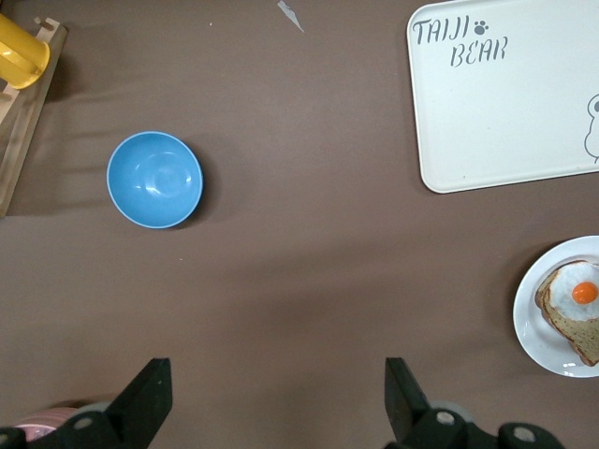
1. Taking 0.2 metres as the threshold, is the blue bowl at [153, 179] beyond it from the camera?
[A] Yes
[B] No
[A]
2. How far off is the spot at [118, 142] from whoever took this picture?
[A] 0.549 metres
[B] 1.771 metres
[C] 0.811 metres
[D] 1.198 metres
[A]
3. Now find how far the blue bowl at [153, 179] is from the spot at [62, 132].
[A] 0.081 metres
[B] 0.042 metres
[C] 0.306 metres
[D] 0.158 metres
[D]
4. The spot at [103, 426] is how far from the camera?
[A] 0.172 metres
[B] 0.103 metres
[B]
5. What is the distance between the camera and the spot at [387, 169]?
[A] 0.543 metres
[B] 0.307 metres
[A]
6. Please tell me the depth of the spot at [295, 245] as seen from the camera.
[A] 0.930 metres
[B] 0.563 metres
[B]
